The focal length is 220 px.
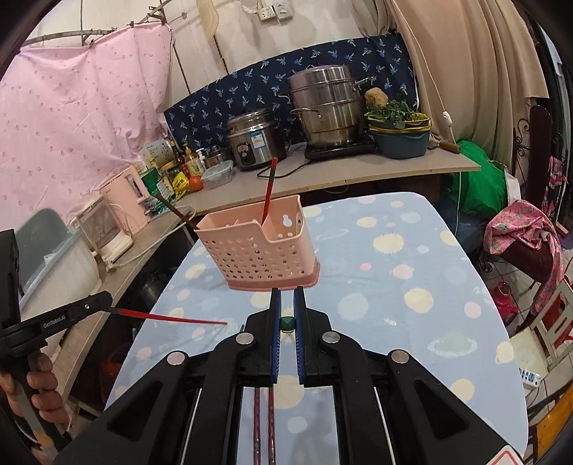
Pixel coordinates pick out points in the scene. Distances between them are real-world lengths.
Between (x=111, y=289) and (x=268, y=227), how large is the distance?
1.564ft

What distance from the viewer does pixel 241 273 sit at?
15.56 inches

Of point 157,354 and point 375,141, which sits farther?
point 375,141

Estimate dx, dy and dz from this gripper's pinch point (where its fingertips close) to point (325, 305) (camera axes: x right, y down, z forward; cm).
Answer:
(5.7, 6.5, 20.4)

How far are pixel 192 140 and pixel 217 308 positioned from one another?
1.203 meters

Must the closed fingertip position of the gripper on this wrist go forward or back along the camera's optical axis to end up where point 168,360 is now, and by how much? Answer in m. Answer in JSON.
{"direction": "back", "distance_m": 0.070}

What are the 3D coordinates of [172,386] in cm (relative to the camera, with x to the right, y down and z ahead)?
(-3.4, 4.3, 4.8)

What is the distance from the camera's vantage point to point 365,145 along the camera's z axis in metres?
0.741

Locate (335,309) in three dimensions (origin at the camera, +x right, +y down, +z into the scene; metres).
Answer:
(0.072, 0.105, 0.320)

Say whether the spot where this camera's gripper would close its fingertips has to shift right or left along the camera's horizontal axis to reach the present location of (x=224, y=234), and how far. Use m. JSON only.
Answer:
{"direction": "left", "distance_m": 0.102}

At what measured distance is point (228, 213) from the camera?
0.395 m

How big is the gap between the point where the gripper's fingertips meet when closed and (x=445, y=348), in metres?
0.238

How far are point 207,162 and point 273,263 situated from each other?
987 mm

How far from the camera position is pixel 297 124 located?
3.579 feet

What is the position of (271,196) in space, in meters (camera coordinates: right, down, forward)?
(-0.051, -0.139, 0.691)

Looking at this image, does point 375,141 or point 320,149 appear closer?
point 375,141

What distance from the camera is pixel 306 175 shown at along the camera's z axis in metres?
0.739

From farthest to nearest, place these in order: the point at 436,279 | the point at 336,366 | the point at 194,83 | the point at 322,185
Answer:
the point at 194,83 → the point at 322,185 → the point at 436,279 → the point at 336,366

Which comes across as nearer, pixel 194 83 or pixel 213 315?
pixel 213 315

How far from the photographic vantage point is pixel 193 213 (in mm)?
772

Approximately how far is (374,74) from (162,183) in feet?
3.765

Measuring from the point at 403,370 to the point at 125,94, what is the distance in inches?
55.05

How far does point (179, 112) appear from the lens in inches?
42.21

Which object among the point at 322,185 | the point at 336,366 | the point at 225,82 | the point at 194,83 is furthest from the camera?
the point at 194,83

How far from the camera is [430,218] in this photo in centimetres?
42.2

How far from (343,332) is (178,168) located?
1125 millimetres

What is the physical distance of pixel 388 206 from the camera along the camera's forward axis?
0.503 metres
